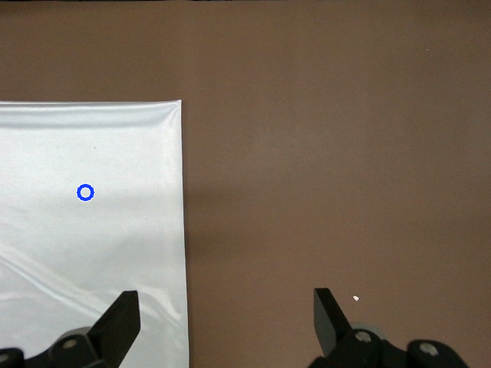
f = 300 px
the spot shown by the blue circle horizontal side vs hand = left
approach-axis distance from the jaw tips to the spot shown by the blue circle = 0.35 m
